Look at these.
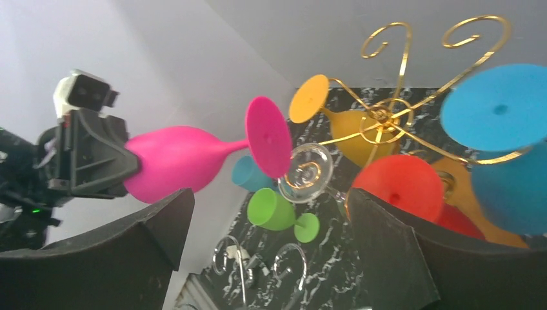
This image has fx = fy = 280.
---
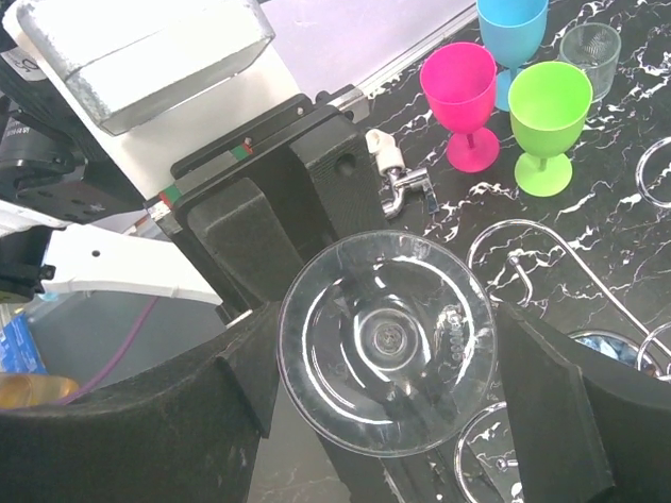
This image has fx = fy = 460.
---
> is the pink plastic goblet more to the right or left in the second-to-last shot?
left
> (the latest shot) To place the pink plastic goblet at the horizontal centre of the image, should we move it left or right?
left
